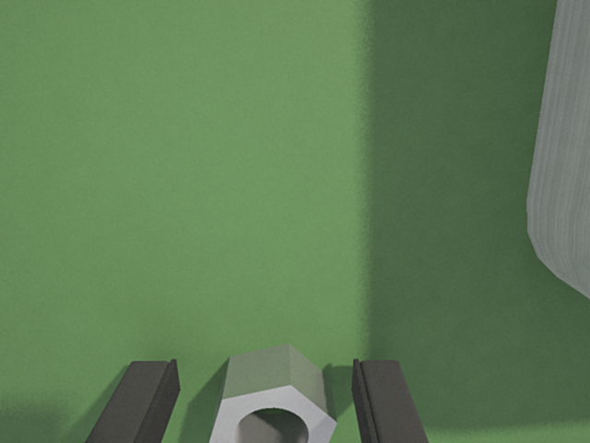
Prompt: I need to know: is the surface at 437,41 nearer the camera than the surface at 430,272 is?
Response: yes

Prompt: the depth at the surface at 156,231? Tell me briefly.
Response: The surface at 156,231 lies at roughly 119 millimetres from the camera.

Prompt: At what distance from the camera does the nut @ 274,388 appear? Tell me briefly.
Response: Seen from the camera, the nut @ 274,388 lies at a depth of 116 millimetres.

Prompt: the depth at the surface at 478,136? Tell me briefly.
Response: The camera is separated from the surface at 478,136 by 112 millimetres.

